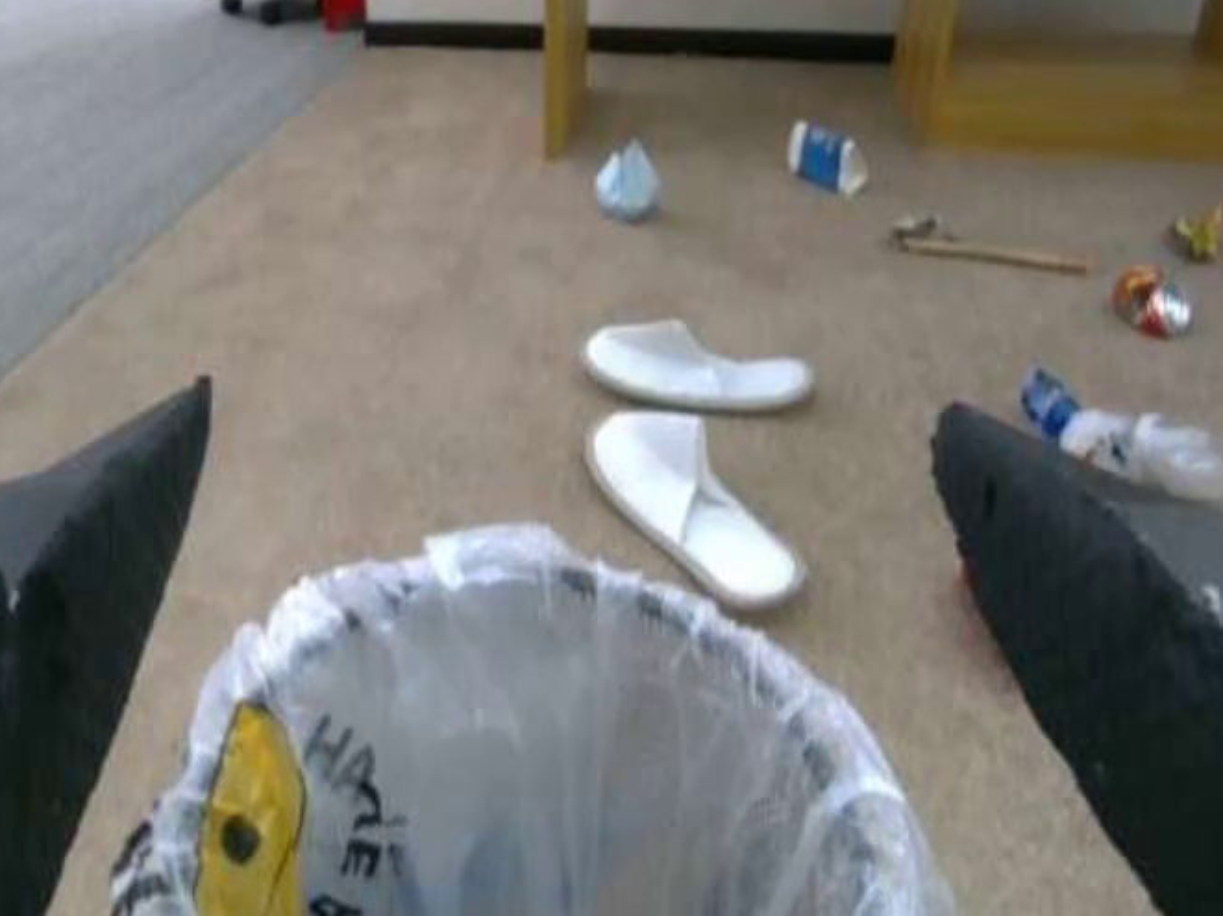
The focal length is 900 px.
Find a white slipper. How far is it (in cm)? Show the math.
Location: (648, 458)
Edge pixels: (622, 413), (759, 608)
Size in pixels = sqrt((759 - 622)**2 + (608 - 413)**2) = 238 px
Physical size ~ 22.1 cm
Depth = focal length * physical size / size in pixels = 900 * 22.1 / 238 = 83.6 cm
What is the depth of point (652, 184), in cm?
132.3
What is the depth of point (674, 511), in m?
0.80
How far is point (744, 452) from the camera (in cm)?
91.2
